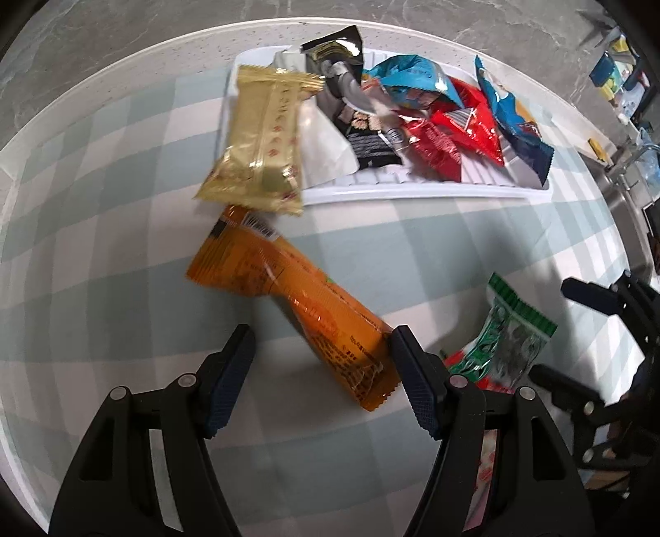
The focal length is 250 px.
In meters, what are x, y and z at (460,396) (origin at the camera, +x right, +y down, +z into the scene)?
(0.048, 0.046, 0.071)

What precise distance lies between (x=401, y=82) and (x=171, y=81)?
24.9 cm

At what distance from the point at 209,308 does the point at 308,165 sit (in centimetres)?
10.2

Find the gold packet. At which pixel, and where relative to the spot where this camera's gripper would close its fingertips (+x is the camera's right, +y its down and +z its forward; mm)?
(264,140), offset (-30, -99, -12)

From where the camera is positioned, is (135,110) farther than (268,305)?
Yes

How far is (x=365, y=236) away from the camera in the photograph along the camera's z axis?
163mm

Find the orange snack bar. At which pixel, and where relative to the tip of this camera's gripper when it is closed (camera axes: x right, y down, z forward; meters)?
[321,307], offset (-0.001, -0.015, -0.009)

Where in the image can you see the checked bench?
[103,206]

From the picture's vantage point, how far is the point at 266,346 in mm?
131

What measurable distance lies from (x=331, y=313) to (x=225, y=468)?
0.369ft

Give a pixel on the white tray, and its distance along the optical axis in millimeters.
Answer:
[412,191], 149 millimeters

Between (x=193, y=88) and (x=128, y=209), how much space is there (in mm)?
160

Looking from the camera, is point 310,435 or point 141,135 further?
point 141,135

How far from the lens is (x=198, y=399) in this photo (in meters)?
0.07

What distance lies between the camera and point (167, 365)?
11.9 centimetres

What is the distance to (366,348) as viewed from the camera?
11.9 cm

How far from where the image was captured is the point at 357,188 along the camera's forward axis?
141 mm

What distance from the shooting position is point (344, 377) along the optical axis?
0.395 feet

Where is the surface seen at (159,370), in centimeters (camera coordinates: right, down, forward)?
(-9.5, 6.1, 11.7)

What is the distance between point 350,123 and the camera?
0.16 m
